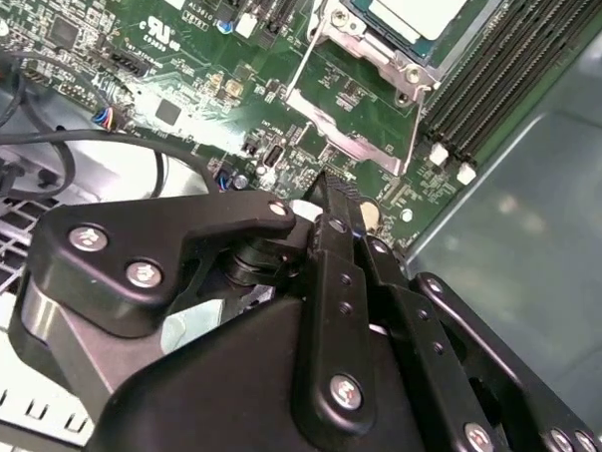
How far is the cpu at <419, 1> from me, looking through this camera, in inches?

7.1

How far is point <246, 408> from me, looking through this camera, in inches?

2.5

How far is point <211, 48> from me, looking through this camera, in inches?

7.7

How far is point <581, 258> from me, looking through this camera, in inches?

5.9

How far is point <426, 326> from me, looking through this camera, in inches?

3.7

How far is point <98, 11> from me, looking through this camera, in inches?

7.4

